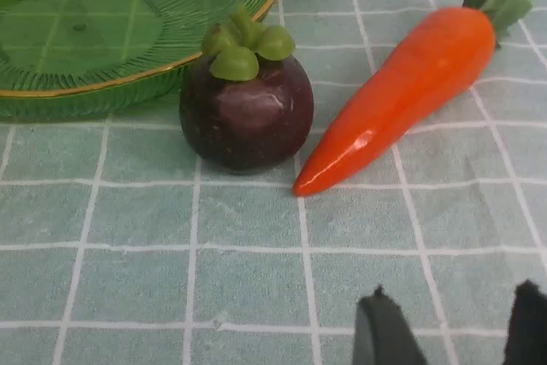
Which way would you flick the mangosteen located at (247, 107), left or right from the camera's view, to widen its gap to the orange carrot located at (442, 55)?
Left.
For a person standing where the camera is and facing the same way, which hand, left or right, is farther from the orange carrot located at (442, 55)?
Left.
